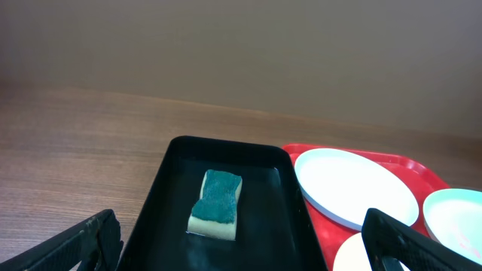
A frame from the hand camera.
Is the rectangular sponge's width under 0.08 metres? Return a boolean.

true

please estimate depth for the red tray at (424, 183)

about 0.449 metres

